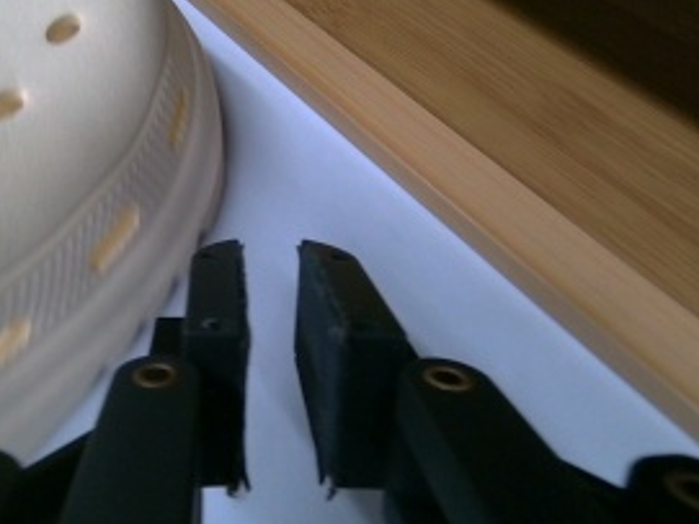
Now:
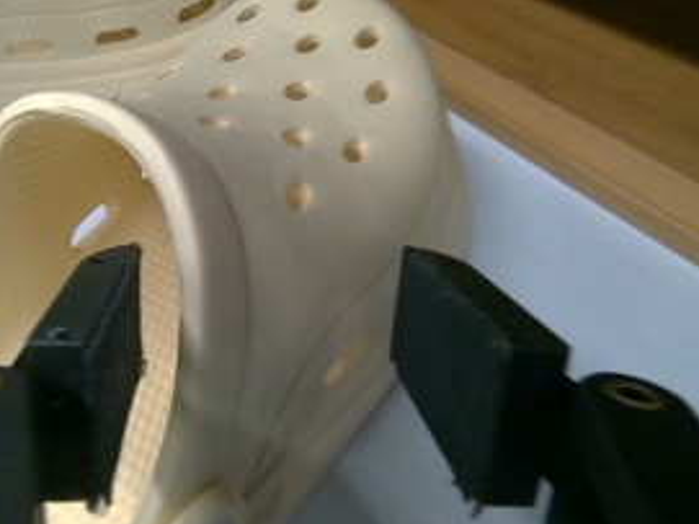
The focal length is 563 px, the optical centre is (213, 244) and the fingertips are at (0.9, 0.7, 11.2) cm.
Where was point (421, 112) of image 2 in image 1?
[115, 54]
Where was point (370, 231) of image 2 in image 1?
[0, 205]
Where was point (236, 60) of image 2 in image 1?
out of view
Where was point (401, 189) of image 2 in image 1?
[61, 150]
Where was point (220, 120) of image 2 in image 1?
out of view
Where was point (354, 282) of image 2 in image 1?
out of view
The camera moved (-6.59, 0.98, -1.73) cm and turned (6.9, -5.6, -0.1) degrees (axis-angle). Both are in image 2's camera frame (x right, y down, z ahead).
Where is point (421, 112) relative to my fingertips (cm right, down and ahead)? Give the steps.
In image 1: (115, 54)
Lens distortion: small
Without the rotation = (115, 54) rotated by (-6.9, 5.6, 0.1) degrees = (173, 129)
Parallax in x = 173 - 421 = -248 px
Pixels from centre = 173 - 213 = -40 px
Depth = (focal length · move right - pixels from centre · move ahead) / parallax = (563 · (-6.59) - (-40) · (-1.73)) / (-248) = (-3710.17 - 69.2) / (-248) = -3779.37 / (-248) = 15.2 cm
Right of the camera = (x - centre x) · depth / focal length = (421 - 213) · 15.2 / 563 = 5.6 cm
Down from the camera = (y - centre y) · depth / focal length = (112 - 244) · 15.2 / 563 = -3.6 cm
From the fingertips = (right, down, depth) - fingertips = (5.6, -3.6, 15.2) - (0.9, 0.7, 11.2) = (4.7, -4.3, 4.0) cm
Would closing now pinch that exact spot? no
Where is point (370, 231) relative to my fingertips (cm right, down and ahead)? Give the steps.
In image 1: (0, 205)
Lens distortion: small
Without the rotation = (0, 205) rotated by (-6.9, 5.6, 0.1) degrees = (61, 273)
Parallax in x = 61 - 370 = -309 px
Pixels from centre = 61 - 213 = -152 px
Depth = (focal length · move right - pixels from centre · move ahead) / parallax = (563 · (-6.59) - (-152) · (-1.73)) / (-309) = (-3710.17 - 262.96) / (-309) = -3973.13 / (-309) = 12.9 cm
Right of the camera = (x - centre x) · depth / focal length = (370 - 213) · 12.9 / 563 = 3.6 cm
Down from the camera = (y - centre y) · depth / focal length = (231 - 244) · 12.9 / 563 = -0.3 cm
From the fingertips = (right, down, depth) - fingertips = (3.6, -0.3, 12.9) - (0.9, 0.7, 11.2) = (2.7, -1.0, 1.7) cm
Would closing now pinch that exact spot? no
